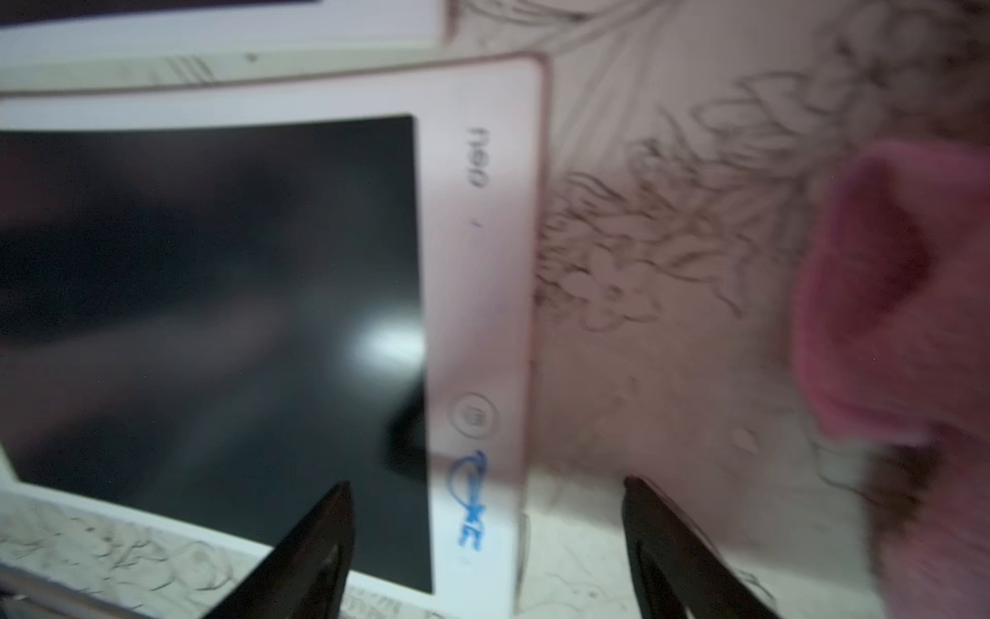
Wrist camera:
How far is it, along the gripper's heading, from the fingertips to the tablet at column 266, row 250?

1.3 inches

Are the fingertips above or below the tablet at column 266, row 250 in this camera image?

below

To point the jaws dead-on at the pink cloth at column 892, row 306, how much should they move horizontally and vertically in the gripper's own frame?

right 3.1 inches / up 2.2 inches

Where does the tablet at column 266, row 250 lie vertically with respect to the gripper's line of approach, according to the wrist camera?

up 2.2 inches

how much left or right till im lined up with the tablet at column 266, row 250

left 2.5 inches

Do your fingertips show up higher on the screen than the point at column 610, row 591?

yes

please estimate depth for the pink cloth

2.7 inches

